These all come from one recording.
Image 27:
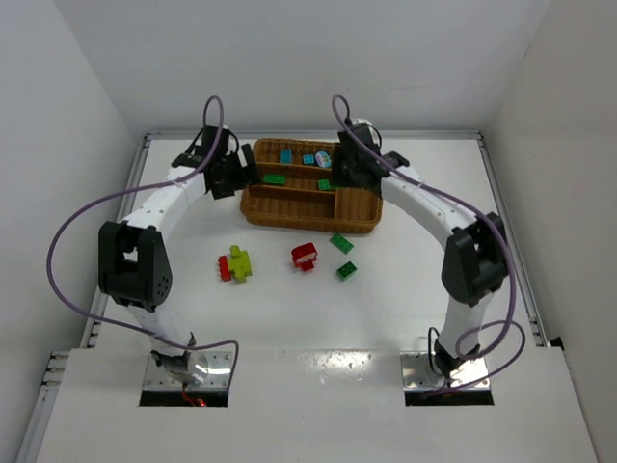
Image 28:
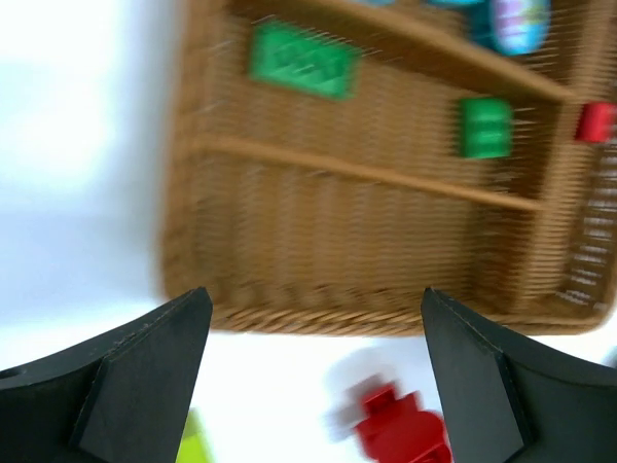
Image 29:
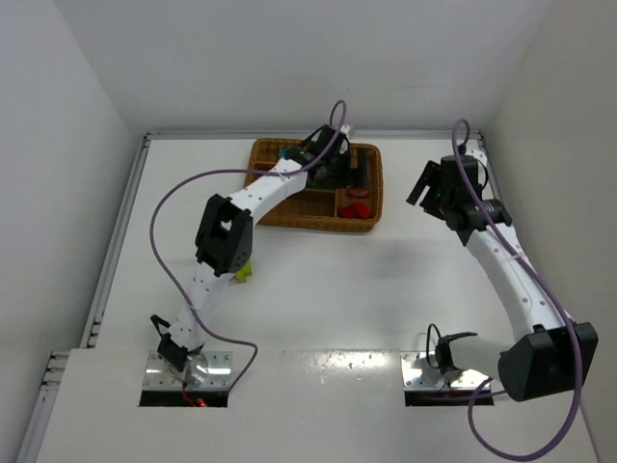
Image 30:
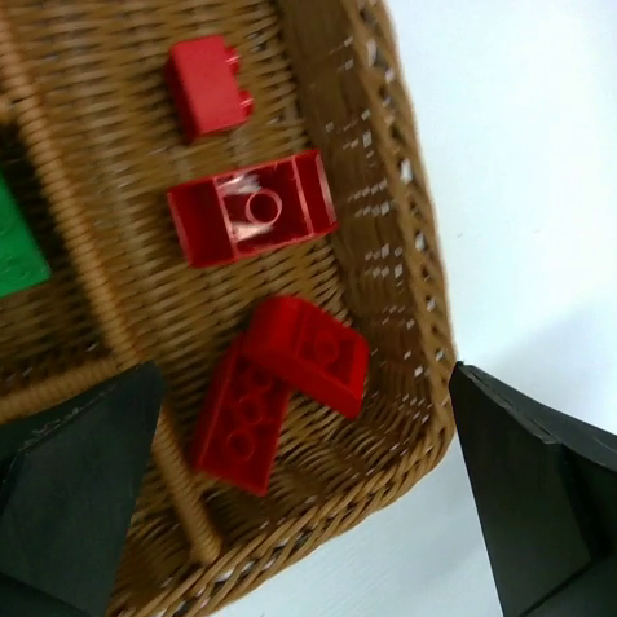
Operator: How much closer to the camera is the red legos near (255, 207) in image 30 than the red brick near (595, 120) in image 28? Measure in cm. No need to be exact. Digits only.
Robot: 15
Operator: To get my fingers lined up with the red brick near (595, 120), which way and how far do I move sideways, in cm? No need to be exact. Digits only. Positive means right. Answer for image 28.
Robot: 23
